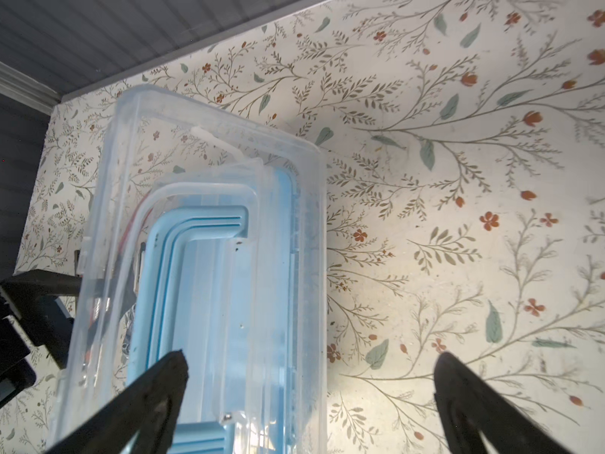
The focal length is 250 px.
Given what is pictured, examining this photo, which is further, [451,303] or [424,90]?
[424,90]

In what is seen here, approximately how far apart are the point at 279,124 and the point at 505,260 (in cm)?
31.0

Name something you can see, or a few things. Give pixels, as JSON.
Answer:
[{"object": "arched handle", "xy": [195, 232]}]

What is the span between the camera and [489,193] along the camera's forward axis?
0.248 metres

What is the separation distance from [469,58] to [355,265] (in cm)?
25.3

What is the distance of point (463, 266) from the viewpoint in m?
0.247

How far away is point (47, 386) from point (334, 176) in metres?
0.606

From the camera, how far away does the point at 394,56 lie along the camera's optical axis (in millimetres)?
312

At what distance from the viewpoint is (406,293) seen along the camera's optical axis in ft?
0.863

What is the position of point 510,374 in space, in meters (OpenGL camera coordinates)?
(0.183, -0.121, -0.219)

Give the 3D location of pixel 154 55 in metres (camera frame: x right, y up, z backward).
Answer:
(-0.317, 0.344, -0.547)

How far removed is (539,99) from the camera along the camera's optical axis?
0.243 m

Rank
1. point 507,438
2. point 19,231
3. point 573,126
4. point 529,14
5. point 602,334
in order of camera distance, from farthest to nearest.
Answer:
point 19,231
point 529,14
point 573,126
point 602,334
point 507,438

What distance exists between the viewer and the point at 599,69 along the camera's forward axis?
228mm

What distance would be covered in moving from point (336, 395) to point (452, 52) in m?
0.383

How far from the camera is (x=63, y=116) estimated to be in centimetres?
62.1

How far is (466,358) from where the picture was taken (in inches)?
9.22
